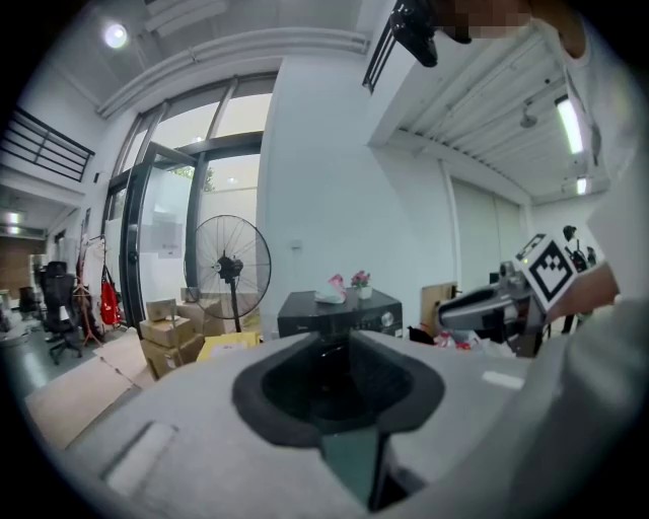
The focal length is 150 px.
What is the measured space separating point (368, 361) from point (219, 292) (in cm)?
181.8

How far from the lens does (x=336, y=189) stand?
4.588 ft

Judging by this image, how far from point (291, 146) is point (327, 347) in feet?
5.757

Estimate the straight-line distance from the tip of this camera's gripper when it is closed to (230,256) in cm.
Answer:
125.8

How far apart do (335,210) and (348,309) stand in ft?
3.272

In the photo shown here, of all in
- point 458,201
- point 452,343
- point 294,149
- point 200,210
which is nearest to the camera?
point 452,343

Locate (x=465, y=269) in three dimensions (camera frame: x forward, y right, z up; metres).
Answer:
(1.665, 1.849, -0.146)

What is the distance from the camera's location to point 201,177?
147.8 centimetres

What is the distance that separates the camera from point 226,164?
1.558m

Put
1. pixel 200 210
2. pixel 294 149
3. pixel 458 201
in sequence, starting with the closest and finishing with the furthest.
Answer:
pixel 294 149 < pixel 200 210 < pixel 458 201

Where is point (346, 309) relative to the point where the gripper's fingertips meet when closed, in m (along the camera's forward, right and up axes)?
(0.564, 0.069, -0.181)

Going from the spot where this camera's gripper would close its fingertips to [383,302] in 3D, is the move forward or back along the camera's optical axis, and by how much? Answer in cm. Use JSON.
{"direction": "forward", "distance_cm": 60.9}

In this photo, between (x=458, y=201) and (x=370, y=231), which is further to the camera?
(x=458, y=201)

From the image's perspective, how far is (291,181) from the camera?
4.424ft

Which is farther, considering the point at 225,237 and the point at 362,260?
the point at 362,260

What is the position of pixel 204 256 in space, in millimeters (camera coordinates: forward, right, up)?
(1467, -1432, 17)

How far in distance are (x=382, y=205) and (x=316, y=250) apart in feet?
2.655

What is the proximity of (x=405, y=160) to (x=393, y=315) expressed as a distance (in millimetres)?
1758

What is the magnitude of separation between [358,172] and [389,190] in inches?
14.78

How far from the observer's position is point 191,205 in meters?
1.450

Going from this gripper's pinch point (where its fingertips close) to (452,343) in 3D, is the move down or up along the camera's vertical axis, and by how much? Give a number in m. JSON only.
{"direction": "down", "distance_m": 0.681}

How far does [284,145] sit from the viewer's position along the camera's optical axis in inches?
52.73

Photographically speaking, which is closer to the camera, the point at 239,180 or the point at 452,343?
the point at 452,343

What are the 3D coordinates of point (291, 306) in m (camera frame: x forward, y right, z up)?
(0.758, -0.196, -0.250)

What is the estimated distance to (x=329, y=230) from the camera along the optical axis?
1.385 metres

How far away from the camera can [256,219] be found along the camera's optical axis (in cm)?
128.3

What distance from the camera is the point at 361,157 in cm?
143.9
